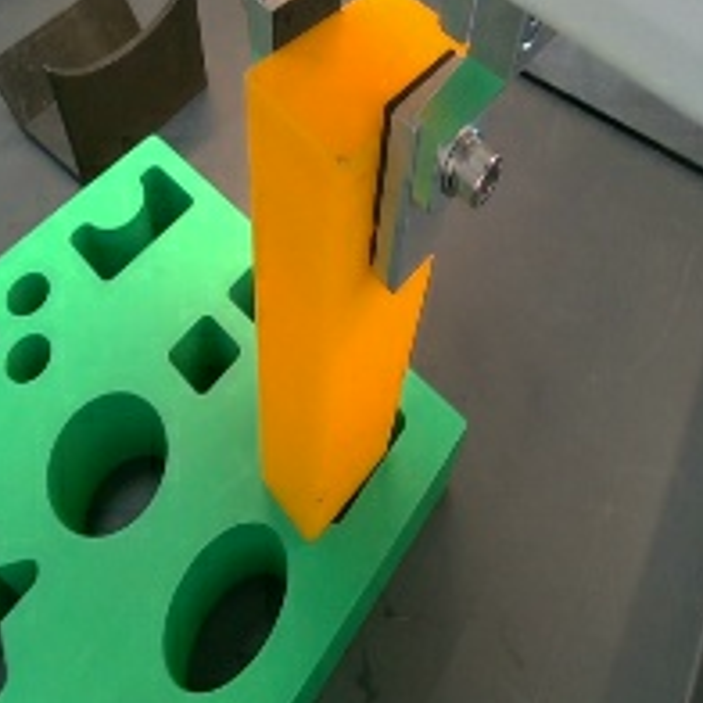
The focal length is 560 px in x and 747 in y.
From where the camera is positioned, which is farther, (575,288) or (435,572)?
(575,288)

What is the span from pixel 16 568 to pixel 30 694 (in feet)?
0.13

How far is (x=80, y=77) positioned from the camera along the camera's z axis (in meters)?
0.34

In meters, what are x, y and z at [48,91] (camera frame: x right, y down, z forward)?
(-0.235, -0.151, 0.410)

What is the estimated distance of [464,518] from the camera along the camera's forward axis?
294mm

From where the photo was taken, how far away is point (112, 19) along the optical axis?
0.44m

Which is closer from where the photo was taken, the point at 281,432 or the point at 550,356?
the point at 281,432

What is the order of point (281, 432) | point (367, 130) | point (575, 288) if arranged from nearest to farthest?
point (367, 130)
point (281, 432)
point (575, 288)

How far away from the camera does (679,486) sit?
0.31 m

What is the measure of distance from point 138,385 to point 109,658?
9.1 centimetres

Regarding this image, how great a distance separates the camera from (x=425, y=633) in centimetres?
26.9

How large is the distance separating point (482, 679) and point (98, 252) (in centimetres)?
26.1

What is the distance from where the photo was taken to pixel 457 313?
350mm

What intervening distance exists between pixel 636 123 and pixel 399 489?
314 mm

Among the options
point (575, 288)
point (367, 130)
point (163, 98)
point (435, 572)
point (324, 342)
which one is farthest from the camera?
point (163, 98)

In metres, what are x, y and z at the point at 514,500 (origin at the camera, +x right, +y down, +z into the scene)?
(0.084, 0.057, 0.300)

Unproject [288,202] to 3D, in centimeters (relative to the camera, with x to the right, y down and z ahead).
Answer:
(-1.5, -2.6, 13.0)

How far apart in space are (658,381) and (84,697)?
315 mm

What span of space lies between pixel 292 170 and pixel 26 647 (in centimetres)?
18.1

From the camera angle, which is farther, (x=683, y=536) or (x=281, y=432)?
(x=683, y=536)

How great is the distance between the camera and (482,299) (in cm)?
35.5

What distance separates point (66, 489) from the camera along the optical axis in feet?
0.84

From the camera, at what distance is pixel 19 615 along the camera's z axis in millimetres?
213
